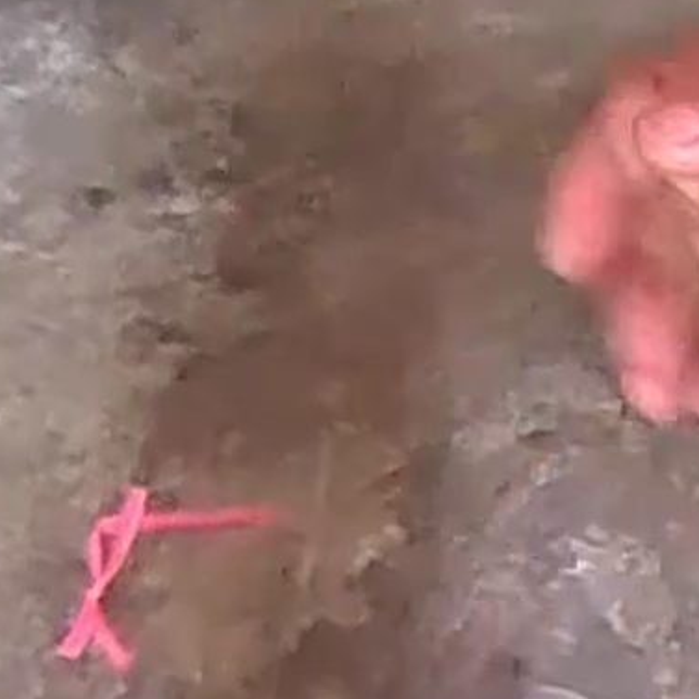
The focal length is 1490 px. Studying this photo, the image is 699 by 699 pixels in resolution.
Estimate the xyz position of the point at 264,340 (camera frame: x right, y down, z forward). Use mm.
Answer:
(-38, -5, 697)

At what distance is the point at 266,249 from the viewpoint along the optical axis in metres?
0.726

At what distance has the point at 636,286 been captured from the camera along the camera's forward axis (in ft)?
0.957

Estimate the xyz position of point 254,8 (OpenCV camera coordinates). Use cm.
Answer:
(-5.5, -19.4, 84.7)

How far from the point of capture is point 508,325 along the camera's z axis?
2.257ft

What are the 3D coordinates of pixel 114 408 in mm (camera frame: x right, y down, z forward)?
(-103, 25, 686)

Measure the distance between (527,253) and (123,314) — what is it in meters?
0.192

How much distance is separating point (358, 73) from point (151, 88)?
0.112 metres

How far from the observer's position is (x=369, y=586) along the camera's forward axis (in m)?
0.627

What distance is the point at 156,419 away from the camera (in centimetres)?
68.1

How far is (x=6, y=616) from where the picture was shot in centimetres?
63.4

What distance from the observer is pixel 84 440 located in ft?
2.216

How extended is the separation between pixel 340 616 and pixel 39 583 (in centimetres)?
12.4

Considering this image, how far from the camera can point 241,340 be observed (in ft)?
2.299

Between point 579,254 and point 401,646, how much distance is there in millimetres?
347

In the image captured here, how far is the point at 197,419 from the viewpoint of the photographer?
68.0 cm
